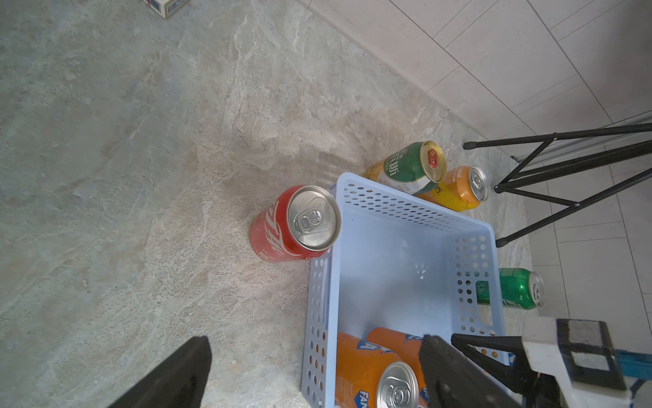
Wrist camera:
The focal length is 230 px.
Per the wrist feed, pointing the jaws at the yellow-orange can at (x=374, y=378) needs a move down.
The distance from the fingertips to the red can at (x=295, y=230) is 10.0 centimetres.
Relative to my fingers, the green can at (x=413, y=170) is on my right.
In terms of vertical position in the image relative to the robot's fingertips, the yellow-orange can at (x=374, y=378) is further down.
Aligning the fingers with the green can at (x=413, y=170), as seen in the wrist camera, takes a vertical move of 0.3 centimetres up.
